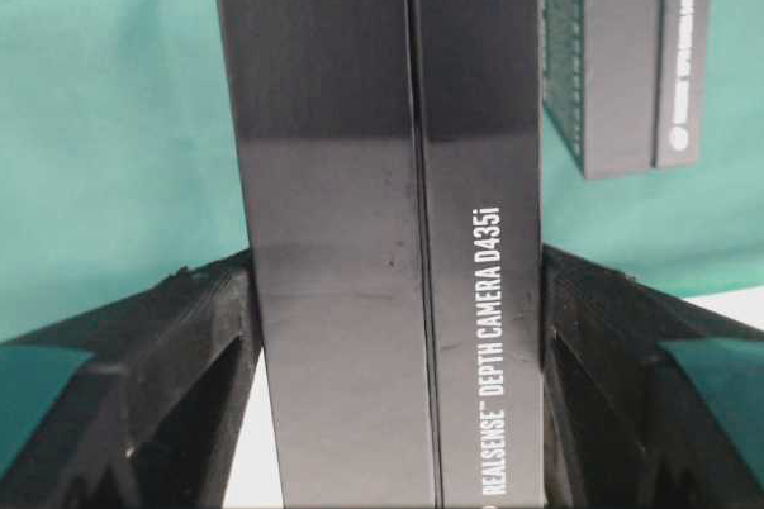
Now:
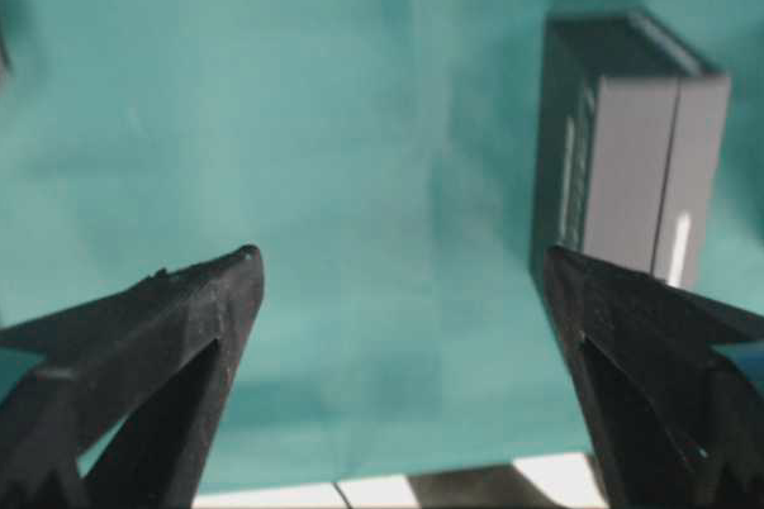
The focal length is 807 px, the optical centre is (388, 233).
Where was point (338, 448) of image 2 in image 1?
hidden
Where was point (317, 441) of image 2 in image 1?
hidden
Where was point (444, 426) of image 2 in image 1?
hidden
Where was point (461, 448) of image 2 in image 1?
hidden
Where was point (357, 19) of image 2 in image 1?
out of view
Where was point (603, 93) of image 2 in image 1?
out of view
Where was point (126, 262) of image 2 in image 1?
out of view
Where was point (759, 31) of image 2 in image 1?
out of view
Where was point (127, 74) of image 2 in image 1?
out of view
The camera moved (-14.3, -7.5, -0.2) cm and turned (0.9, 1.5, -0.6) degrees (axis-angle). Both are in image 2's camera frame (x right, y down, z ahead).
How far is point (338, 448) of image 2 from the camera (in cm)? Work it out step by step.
Same point in image 1: hidden, so can't triangulate
Depth by eye ≈ 50.1 cm
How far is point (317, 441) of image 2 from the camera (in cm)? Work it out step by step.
Same point in image 1: hidden, so can't triangulate
Depth by eye ≈ 49.7 cm
